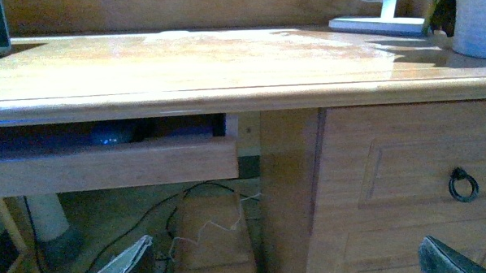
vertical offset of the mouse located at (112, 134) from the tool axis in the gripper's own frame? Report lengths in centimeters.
You'd move 6.2 cm down.
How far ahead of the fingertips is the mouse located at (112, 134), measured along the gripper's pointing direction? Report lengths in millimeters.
Close to 240 mm.
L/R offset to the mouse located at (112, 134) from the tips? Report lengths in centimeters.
16.2 cm to the left or so.
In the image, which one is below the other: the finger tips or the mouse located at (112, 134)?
In the image, the finger tips are below the mouse located at (112, 134).
